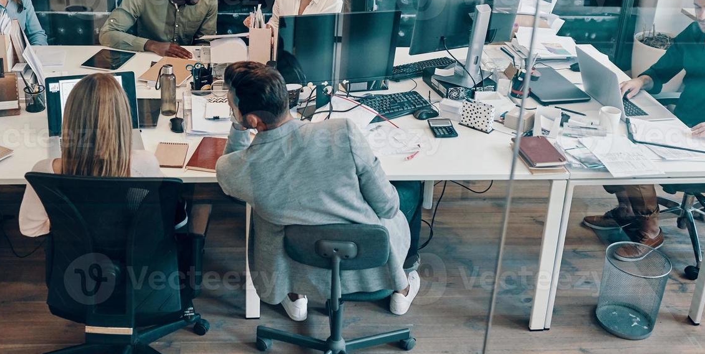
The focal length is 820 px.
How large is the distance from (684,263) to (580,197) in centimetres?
73

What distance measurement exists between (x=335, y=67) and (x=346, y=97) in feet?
0.50

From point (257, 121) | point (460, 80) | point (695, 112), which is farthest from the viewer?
point (460, 80)

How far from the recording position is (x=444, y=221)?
3.55m

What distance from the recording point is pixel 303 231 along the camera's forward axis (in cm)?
231

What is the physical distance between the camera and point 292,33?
3.02 meters

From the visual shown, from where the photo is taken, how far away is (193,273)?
2.48 m

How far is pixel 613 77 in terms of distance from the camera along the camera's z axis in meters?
2.99

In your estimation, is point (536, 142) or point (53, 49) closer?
point (536, 142)

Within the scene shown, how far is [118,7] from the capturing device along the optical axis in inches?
145

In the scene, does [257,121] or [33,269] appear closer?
[257,121]

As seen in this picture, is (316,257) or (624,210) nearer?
(316,257)

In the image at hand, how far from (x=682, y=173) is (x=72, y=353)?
209cm

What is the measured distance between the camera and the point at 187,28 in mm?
3702

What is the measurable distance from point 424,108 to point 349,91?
31 cm

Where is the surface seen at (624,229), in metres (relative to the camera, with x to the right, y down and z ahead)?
(1.10, 0.21, 3.47)

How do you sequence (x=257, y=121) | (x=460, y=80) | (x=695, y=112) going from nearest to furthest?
1. (x=257, y=121)
2. (x=695, y=112)
3. (x=460, y=80)

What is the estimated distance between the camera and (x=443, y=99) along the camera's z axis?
3271 mm

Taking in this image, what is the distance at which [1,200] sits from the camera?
3264 mm

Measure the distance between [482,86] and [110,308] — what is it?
1813 mm

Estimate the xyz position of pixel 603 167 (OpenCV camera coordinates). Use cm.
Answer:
(84, -3, 284)

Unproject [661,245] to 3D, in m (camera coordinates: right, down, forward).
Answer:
(1.23, 0.27, 3.42)

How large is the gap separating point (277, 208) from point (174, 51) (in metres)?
1.49
